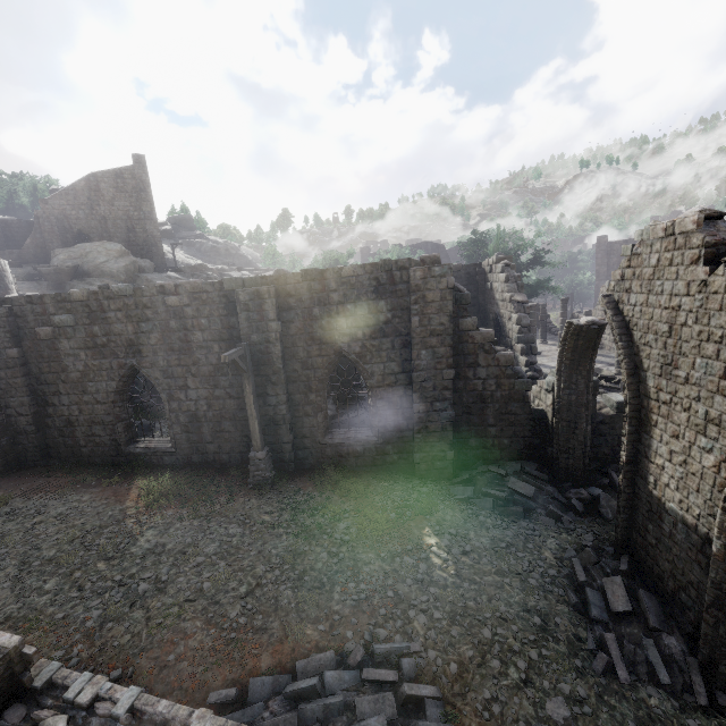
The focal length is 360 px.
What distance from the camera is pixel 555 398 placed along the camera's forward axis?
37.1ft

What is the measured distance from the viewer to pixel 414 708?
5863 millimetres

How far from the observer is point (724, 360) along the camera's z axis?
18.1 feet

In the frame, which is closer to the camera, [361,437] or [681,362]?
[681,362]

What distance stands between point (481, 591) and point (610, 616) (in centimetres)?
243

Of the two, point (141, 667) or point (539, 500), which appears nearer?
point (141, 667)

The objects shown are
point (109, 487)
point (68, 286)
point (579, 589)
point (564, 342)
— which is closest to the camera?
point (579, 589)

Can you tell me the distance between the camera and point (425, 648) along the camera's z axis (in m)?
6.82

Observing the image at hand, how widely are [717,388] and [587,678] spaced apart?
537 cm

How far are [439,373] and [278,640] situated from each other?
8.01 m

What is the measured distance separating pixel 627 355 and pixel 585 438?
4441mm

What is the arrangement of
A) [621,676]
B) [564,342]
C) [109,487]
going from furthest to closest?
[109,487] → [564,342] → [621,676]

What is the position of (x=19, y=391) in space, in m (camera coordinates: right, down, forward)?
(-12.45, 1.05, 13.17)

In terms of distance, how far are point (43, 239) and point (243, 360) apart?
136ft

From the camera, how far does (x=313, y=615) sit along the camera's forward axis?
7.43 meters

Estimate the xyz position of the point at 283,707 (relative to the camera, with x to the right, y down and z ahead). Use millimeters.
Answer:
(-1275, 5491, 5789)

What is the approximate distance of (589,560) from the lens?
8.41m

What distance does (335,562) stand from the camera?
8711 millimetres

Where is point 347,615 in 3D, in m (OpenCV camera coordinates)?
(-0.31, 5.16, 7.42)

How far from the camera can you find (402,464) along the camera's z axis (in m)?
12.9

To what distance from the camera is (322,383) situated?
12516 mm

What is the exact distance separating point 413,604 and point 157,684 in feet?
15.8

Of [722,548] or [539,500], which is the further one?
[539,500]
